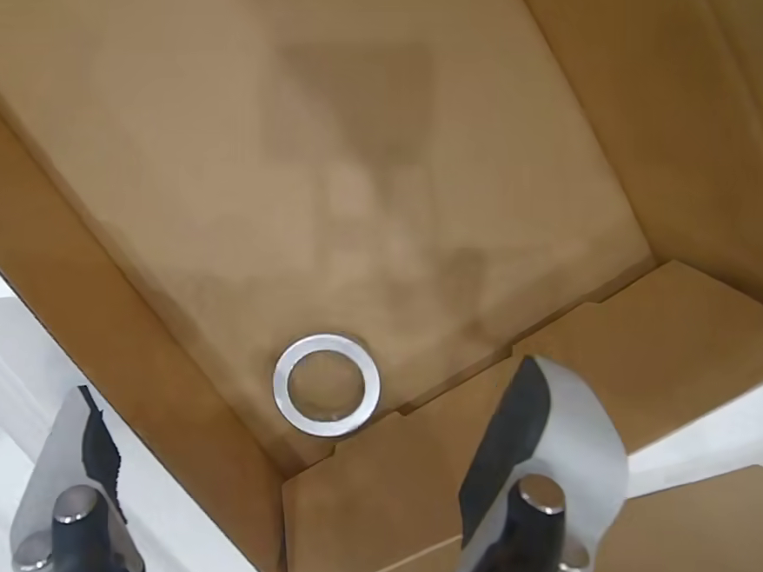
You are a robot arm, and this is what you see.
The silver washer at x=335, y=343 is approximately 49 millimetres in width.
